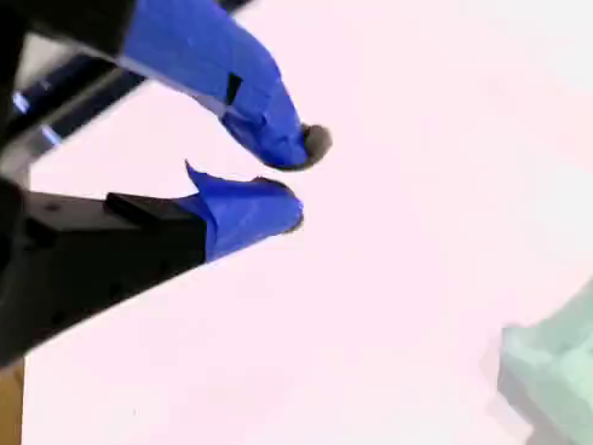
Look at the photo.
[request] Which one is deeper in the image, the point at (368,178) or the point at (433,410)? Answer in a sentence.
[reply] The point at (368,178) is further.
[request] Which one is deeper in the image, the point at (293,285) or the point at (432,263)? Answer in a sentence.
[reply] The point at (293,285) is further.
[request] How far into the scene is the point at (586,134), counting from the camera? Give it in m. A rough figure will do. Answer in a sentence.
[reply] The point at (586,134) sits about 0.29 m away.
